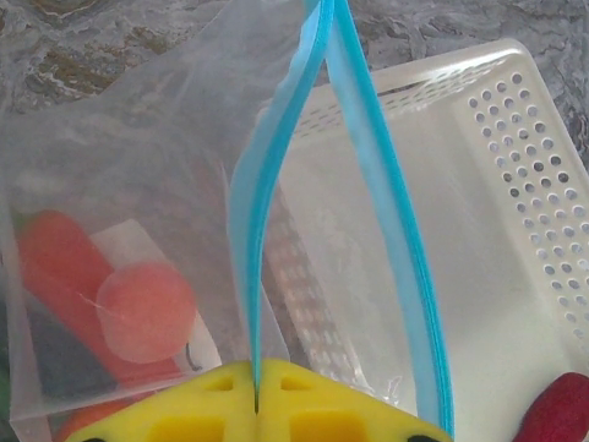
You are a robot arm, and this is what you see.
Q1. Does the orange ball at pixel column 146, row 300 measure wider than 0.027 m across? Answer yes or no.
A1. Yes

Q2. Is the orange ball at pixel column 146, row 300 nearer the camera than the basket, or is it the reverse?
A2. orange ball

